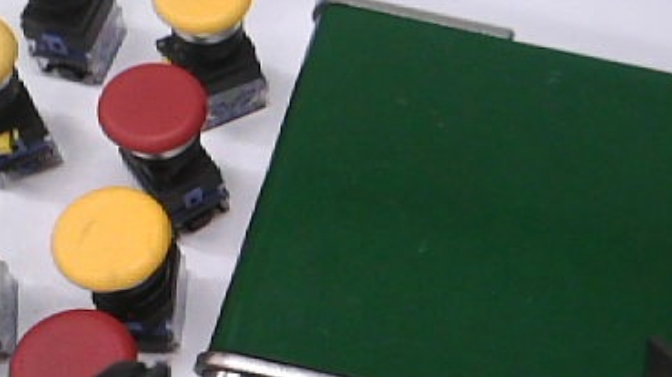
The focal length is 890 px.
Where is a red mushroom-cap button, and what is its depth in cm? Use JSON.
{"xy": [152, 110], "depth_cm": 32.3}
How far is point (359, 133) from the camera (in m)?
0.330
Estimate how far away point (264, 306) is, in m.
0.296
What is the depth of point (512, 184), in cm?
32.5
